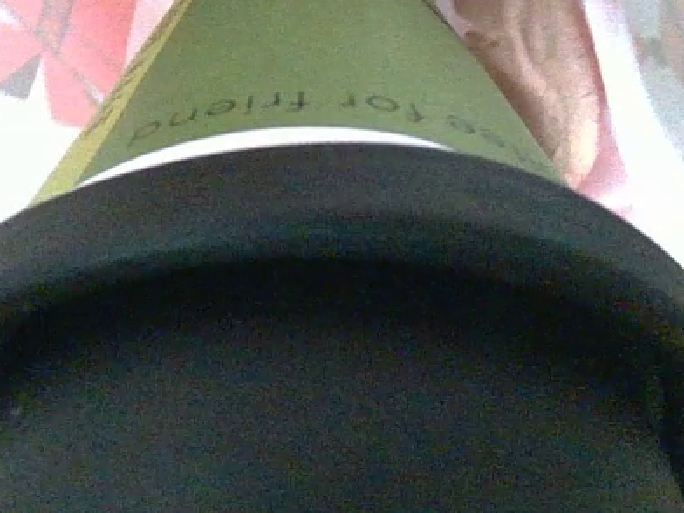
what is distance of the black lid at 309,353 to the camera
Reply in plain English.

Looking through the camera, the black lid at 309,353 is about 2.2 inches away.

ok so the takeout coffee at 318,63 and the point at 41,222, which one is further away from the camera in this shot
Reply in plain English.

In this photo, of the takeout coffee at 318,63 and the point at 41,222, the more distant one is the takeout coffee at 318,63.

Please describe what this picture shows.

The picture is a close view of a green cup with printed lettering, a large dark rounded object in the foreground, and a pale, partly red background.

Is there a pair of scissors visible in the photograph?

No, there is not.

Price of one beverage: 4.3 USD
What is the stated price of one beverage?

4.3 USD

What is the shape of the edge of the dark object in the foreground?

The edge is curved, forming a broad arc.

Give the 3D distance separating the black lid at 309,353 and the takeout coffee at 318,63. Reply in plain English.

The vector from the black lid at 309,353 to the takeout coffee at 318,63 has a length of 1.6 inches.

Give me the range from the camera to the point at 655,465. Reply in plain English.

The point at 655,465 sits 2.6 inches from the camera.

